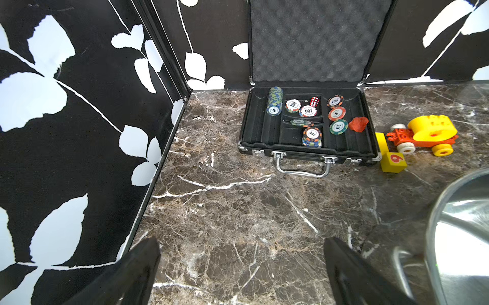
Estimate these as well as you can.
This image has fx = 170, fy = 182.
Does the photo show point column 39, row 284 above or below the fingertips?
In the photo, point column 39, row 284 is below the fingertips.

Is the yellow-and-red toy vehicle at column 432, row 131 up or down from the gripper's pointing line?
Move down.

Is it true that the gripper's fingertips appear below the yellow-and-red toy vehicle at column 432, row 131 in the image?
Yep.

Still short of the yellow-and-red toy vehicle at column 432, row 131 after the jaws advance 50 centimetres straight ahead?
Nope.

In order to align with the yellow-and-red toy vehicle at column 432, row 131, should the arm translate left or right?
Looks like right.

